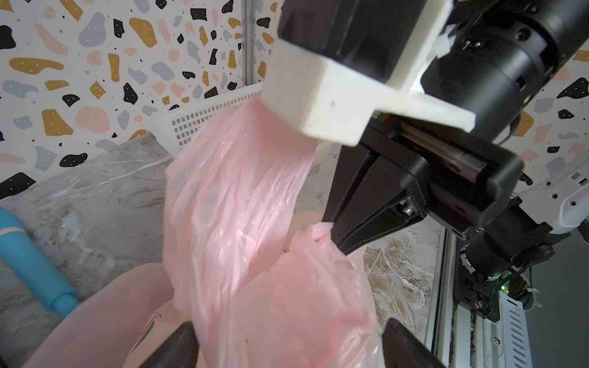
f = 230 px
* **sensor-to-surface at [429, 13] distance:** 6.8 cm
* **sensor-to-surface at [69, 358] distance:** 20.7 cm
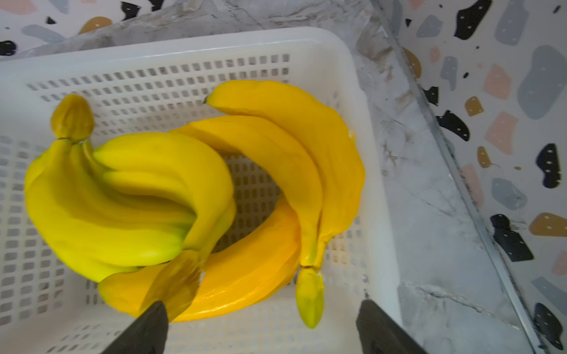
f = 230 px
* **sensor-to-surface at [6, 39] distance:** 29.4 cm
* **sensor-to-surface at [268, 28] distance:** 32.5 cm
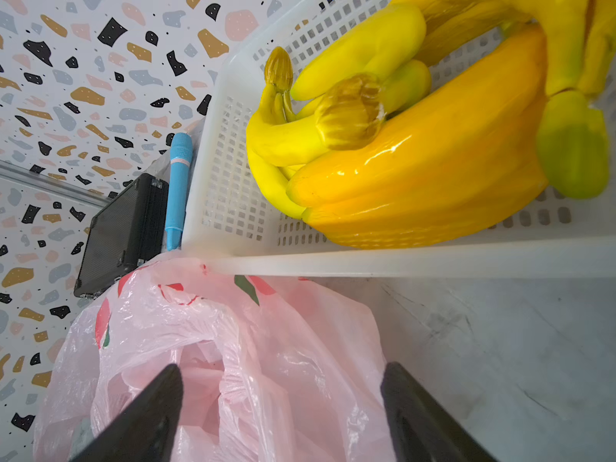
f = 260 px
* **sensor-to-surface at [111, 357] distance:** 18.5 cm
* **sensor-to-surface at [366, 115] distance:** 14.3 cm
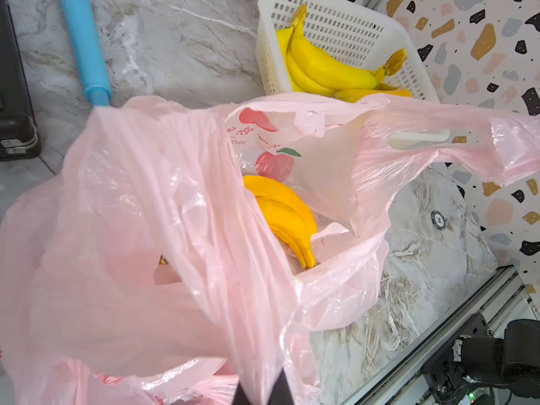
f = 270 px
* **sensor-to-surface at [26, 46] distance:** 33.3 cm
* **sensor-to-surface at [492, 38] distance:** 60.7 cm
